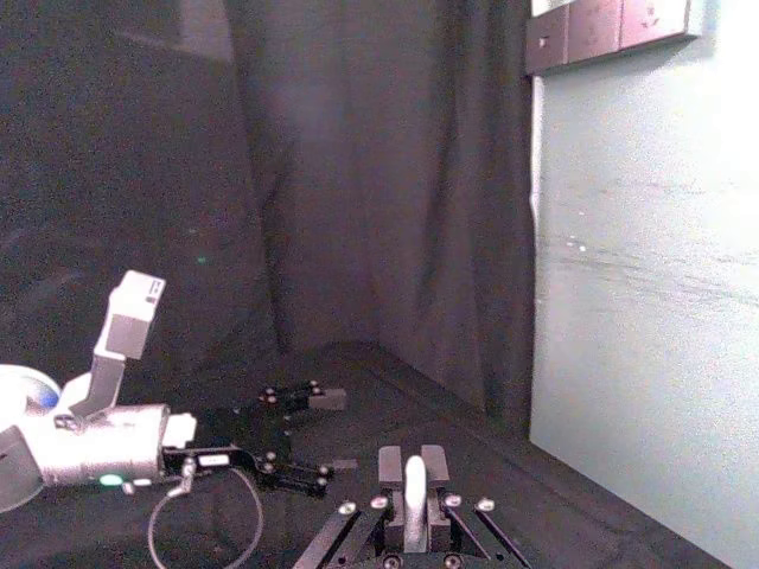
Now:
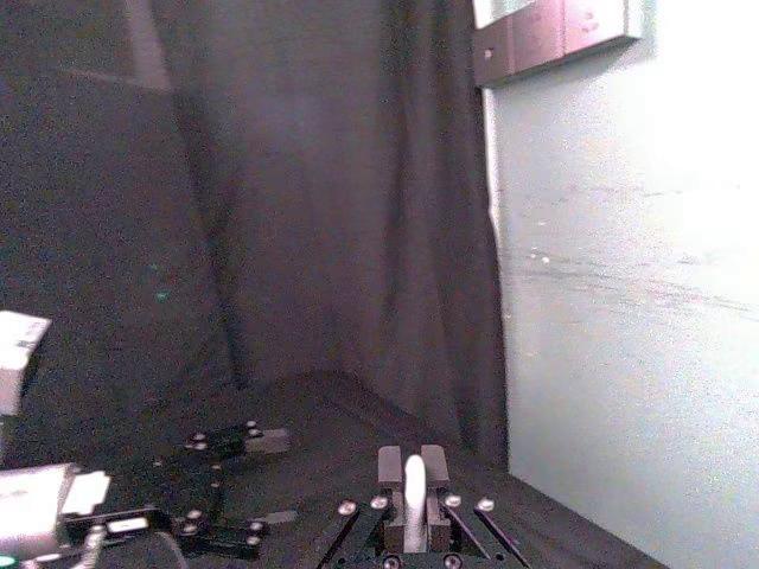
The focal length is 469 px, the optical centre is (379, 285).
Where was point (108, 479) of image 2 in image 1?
[195, 421]
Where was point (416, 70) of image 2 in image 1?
[469, 55]
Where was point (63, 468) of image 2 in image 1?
[160, 408]
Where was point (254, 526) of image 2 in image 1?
[322, 470]
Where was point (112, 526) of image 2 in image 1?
[201, 460]
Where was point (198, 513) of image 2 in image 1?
[274, 455]
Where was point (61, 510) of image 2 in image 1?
[161, 442]
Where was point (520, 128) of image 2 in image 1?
[567, 118]
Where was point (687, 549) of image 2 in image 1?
[696, 530]
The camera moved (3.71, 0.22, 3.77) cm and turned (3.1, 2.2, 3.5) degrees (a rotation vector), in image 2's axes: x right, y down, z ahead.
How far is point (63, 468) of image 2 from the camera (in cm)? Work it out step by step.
Same point in image 1: (160, 408)
Lens distortion: small
Without the rotation = (160, 408) rotated by (-3.1, -2.2, -3.5) degrees = (143, 452)
Disparity in x = 143 - 63 = 80 px
Pixels from centre = 143 - 379 = -236 px
Depth = (focal length * move right - pixels from centre * move ahead) / disparity = (469 * 3.71 - (-236) * 3.77) / 80 = (1739.99 - (-889.72)) / 80 = 2629.71 / 80 = 32.9 cm
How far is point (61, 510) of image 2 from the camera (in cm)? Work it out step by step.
Same point in image 1: (161, 442)
Lens distortion: small
Without the rotation = (161, 442) rotated by (-3.1, -2.2, -3.5) degrees = (145, 488)
Disparity in x = 145 - 61 = 84 px
Pixels from centre = 145 - 379 = -234 px
Depth = (focal length * move right - pixels from centre * move ahead) / disparity = (469 * 3.71 - (-234) * 3.77) / 84 = (1739.99 - (-882.18)) / 84 = 2622.17 / 84 = 31.2 cm
